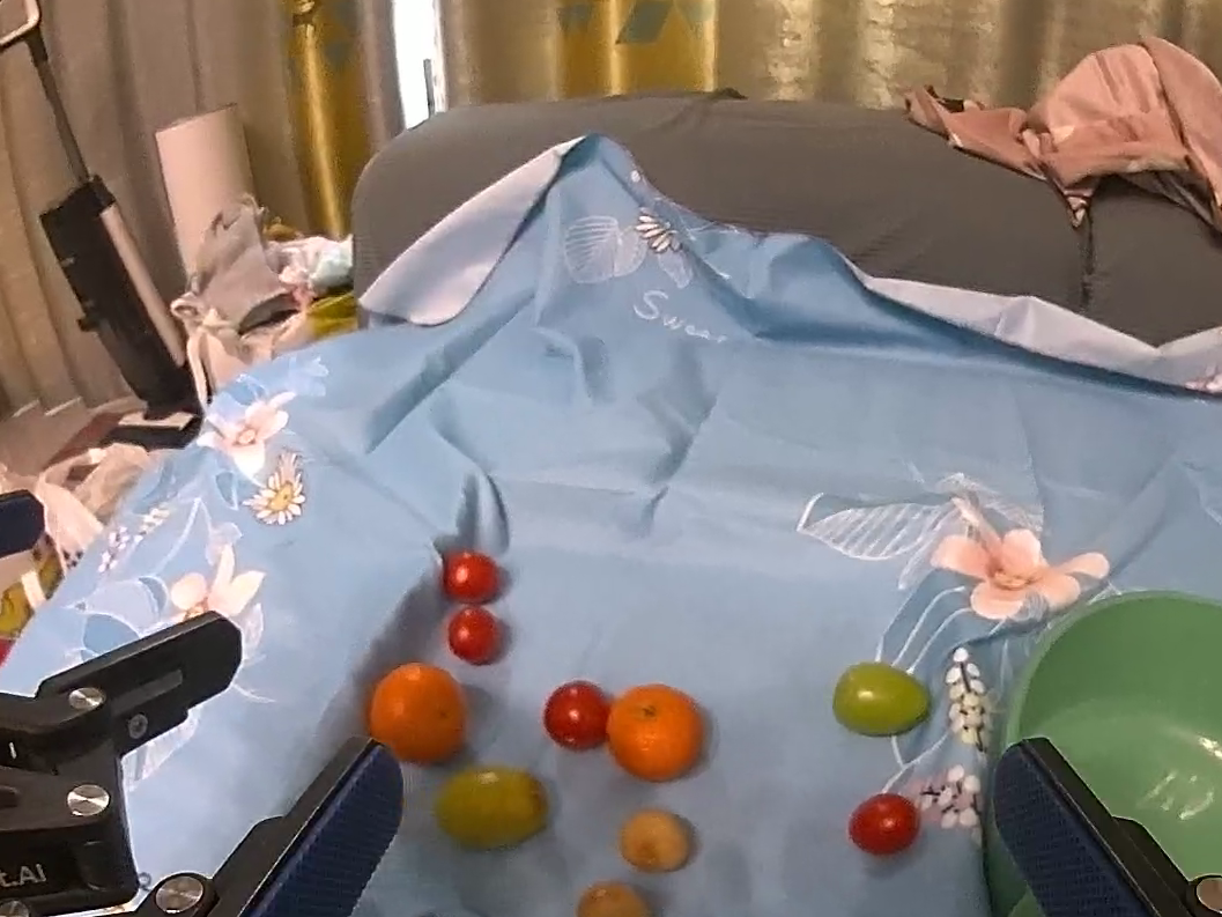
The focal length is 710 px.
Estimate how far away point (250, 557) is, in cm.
39.1
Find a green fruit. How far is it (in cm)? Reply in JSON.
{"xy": [873, 701], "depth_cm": 30.5}
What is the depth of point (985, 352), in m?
0.594
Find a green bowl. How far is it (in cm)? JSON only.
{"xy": [1207, 732], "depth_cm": 27.8}
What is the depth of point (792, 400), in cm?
53.9
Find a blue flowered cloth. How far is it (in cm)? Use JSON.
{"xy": [738, 466], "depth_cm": 45.1}
